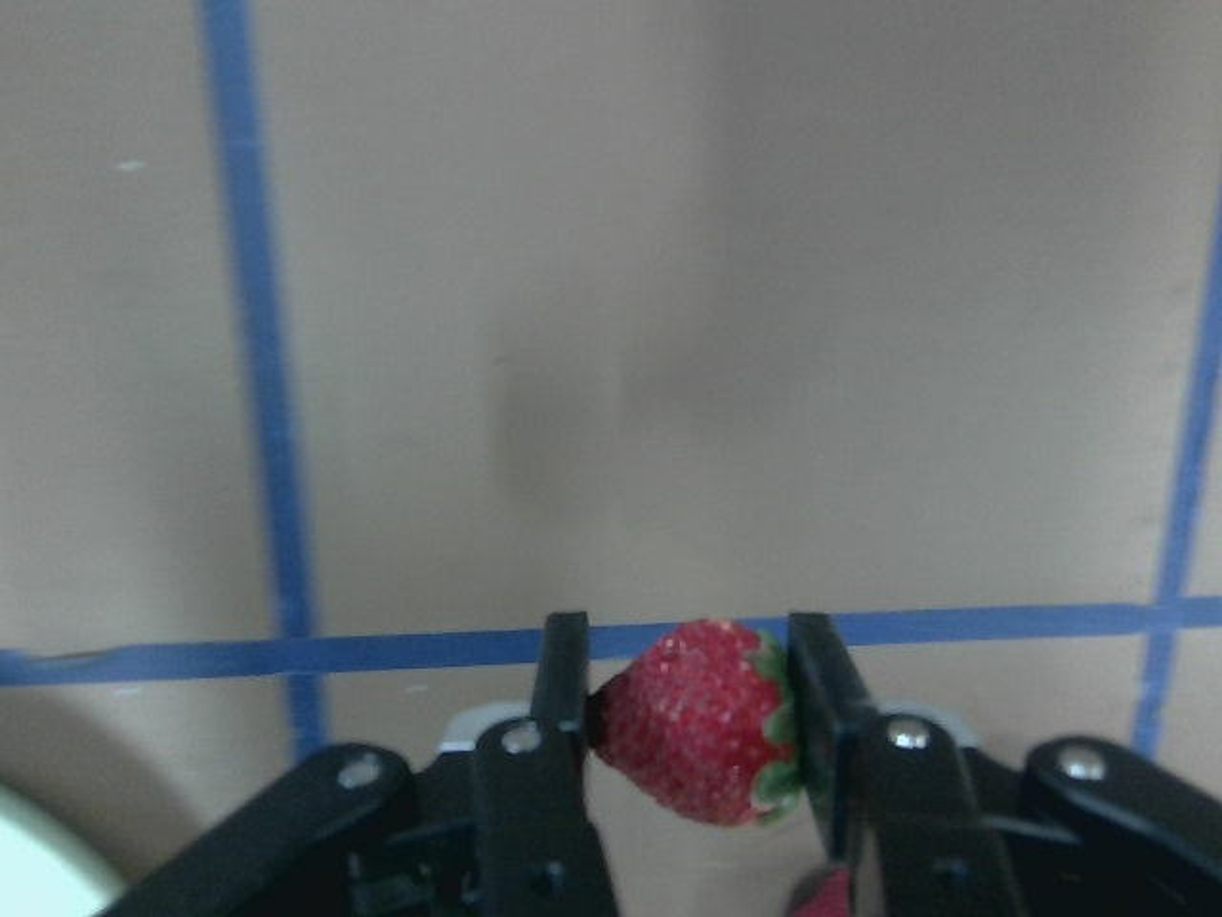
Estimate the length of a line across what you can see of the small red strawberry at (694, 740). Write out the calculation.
Real size ≈ 3.1 cm
Opposite edges: (682, 625), (703, 825)
Size in the image = √((703 − 682)² + (825 − 625)²) = 201 px
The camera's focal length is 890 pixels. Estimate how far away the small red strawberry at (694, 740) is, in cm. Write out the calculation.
Depth = focal length × real size / size in the image = 890 × 3.1 / 201 = 13.7 cm
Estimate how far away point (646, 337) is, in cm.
20.9
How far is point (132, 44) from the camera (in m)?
0.178
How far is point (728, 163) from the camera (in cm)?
20.2
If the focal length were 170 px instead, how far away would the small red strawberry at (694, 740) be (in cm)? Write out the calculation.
Depth = focal length × real size / size in the image = 170 × 3.1 / 201 = 2.6 cm
